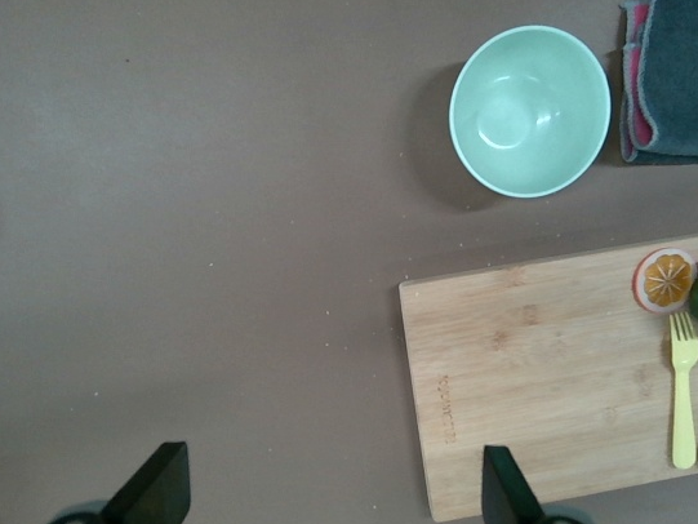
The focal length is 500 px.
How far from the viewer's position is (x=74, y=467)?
45.8 cm

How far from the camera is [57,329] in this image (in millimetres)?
433

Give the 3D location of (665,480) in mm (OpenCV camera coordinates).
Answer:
(318, 220, 476)

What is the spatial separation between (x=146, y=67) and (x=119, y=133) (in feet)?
0.182

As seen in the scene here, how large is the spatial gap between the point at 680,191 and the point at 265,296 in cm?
37.5

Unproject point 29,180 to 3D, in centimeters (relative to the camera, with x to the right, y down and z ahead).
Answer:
(-25.5, -6.5, 41.0)

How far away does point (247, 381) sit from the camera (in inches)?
17.58

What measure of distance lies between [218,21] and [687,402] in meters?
0.522

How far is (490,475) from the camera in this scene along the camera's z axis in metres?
0.133

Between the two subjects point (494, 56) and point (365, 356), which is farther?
point (365, 356)

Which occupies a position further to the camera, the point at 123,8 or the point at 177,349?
the point at 177,349

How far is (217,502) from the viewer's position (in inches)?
18.45

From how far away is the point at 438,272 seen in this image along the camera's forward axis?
0.432 m

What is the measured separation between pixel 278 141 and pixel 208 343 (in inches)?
7.22

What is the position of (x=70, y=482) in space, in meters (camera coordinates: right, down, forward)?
(-0.255, 0.202, 0.461)

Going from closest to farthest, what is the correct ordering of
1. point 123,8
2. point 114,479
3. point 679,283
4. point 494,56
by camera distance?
point 494,56 < point 123,8 < point 679,283 < point 114,479

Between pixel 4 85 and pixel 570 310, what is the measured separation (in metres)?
0.491

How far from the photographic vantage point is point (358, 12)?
39.2 centimetres

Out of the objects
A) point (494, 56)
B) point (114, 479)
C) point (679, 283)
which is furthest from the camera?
point (114, 479)

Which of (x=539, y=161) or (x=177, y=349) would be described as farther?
(x=177, y=349)

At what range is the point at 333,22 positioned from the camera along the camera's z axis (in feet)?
1.288

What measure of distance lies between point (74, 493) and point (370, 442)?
10.92 inches

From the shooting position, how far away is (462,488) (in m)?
0.458
